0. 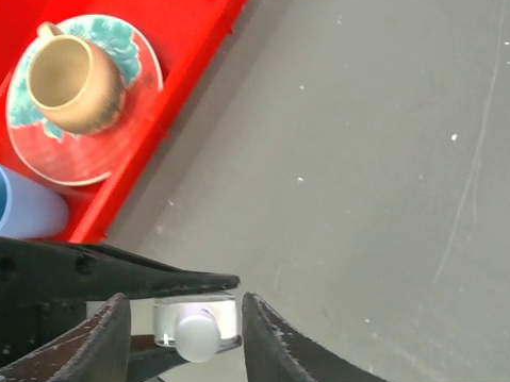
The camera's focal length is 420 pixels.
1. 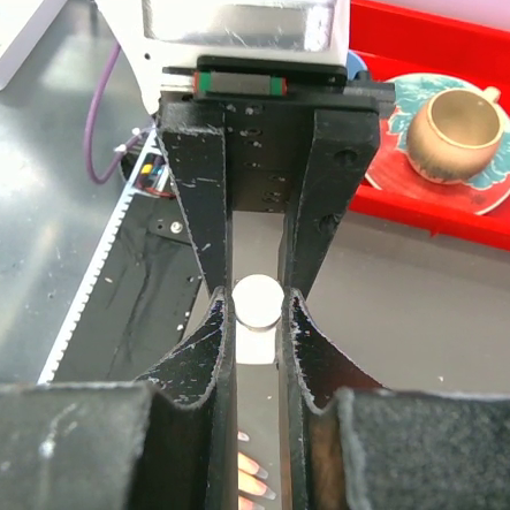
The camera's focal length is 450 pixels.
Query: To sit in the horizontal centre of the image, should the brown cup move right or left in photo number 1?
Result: left
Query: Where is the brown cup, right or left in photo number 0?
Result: left
